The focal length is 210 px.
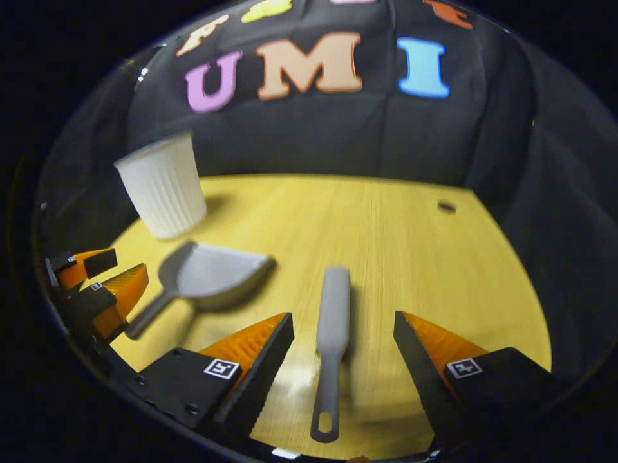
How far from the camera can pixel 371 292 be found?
0.253 meters

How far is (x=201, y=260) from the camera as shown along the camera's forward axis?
0.334 m

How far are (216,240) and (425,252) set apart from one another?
1.223ft

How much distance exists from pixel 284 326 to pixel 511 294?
348 mm

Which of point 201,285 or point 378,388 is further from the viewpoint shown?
point 201,285

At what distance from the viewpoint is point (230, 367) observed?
2.52 inches

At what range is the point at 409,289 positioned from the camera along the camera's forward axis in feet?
0.814

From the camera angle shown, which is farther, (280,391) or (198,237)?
(198,237)

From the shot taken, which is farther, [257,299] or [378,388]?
[257,299]

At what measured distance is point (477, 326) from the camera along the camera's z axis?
0.594 ft

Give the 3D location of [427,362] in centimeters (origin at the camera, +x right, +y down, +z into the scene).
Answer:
(5.4, 6.9, 6.9)

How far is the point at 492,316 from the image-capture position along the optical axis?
0.609ft

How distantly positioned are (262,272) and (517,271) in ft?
1.474

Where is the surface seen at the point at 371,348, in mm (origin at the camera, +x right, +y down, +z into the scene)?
(65, 143, 189)

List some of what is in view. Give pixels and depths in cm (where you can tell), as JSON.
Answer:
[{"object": "small grey broom", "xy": [333, 321]}, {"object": "dustpan", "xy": [209, 273], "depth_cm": 31.1}]

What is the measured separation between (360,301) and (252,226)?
26.0 centimetres

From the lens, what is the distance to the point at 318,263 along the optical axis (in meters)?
0.304

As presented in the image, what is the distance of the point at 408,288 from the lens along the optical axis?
250 mm
